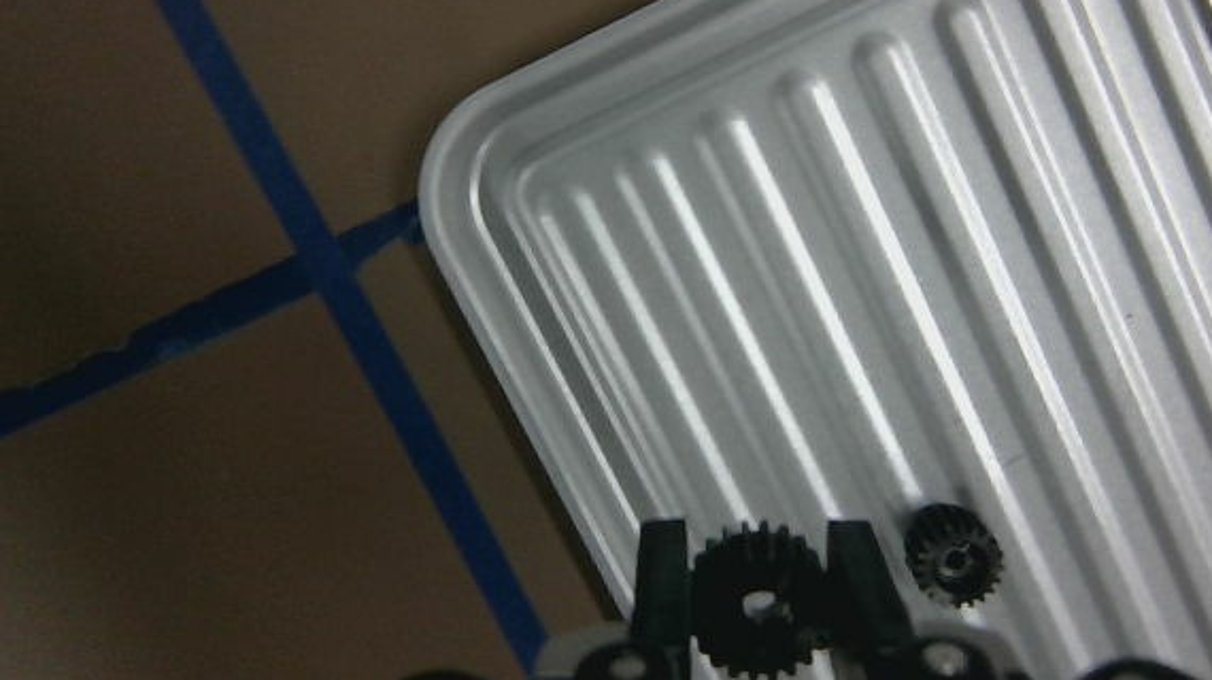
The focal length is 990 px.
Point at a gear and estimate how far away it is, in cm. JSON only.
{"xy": [753, 579], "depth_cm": 15.3}
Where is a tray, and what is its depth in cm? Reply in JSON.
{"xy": [957, 200], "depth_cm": 22.7}
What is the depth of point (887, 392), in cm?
23.4
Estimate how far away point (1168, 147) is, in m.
0.225
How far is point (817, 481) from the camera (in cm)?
23.8
